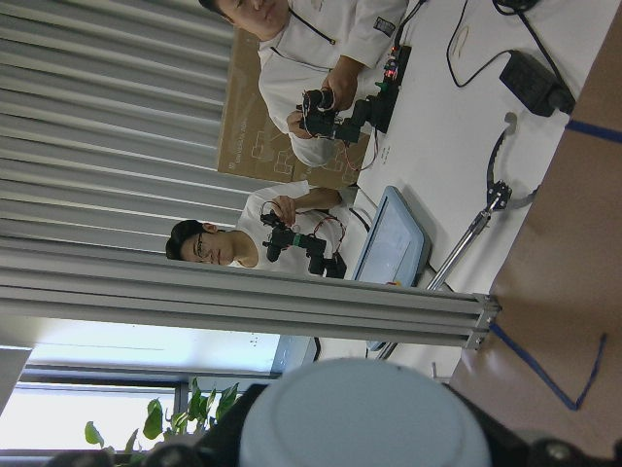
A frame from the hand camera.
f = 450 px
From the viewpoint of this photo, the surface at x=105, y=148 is 3.13 m away.
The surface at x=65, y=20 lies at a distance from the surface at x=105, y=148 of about 0.81 m.
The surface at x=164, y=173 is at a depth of 3.28 m.
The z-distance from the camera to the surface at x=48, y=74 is 2.91 m.
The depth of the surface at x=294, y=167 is 2.96 m.
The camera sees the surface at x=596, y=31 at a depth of 0.55 m.
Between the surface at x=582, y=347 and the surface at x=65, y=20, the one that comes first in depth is the surface at x=582, y=347.
